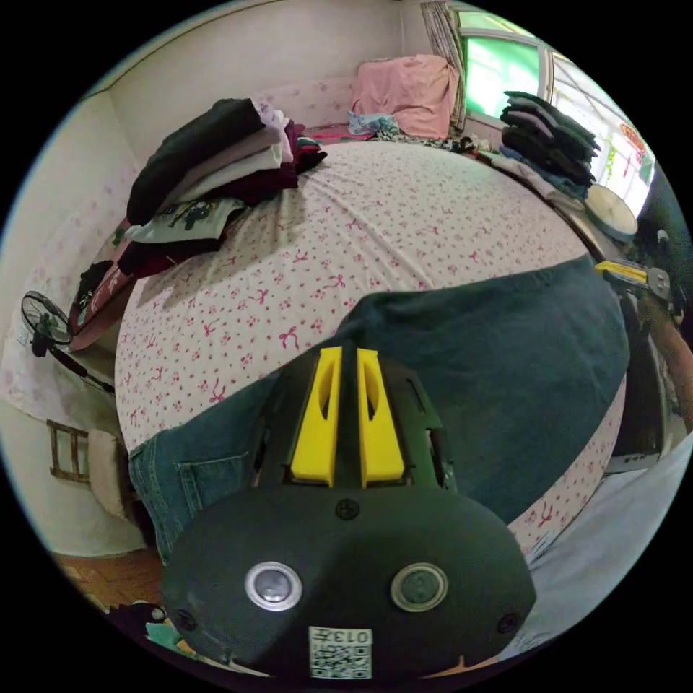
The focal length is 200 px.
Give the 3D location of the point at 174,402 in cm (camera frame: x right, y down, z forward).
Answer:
(-29.1, 8.2, 25.6)

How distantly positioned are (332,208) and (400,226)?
17.0 centimetres

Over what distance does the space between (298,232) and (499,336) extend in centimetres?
41.0

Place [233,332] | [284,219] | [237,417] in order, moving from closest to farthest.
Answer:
[237,417] → [233,332] → [284,219]

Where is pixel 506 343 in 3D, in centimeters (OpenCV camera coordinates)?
(21.0, -1.2, 22.3)

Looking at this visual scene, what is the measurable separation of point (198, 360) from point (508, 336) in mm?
471

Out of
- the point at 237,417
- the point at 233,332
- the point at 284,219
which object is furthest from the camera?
the point at 284,219

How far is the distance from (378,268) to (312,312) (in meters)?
0.129

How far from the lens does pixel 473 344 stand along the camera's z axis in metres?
0.228

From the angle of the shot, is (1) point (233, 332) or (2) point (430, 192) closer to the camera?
(1) point (233, 332)

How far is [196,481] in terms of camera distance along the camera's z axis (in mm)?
172

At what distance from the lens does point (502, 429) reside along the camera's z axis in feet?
0.609

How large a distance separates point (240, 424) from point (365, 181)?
64.4 cm

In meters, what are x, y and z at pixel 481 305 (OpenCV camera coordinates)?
(0.186, -0.066, 0.245)

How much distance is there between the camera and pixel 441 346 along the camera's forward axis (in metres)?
0.233

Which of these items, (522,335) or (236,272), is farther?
(236,272)

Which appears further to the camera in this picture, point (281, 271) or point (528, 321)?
point (281, 271)

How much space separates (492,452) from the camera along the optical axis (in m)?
0.178

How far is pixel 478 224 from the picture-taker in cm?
35.2

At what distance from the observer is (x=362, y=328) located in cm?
23.2

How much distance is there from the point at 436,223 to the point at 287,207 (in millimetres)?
363

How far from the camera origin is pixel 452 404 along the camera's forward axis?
20.5 cm

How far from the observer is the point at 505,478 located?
0.535ft
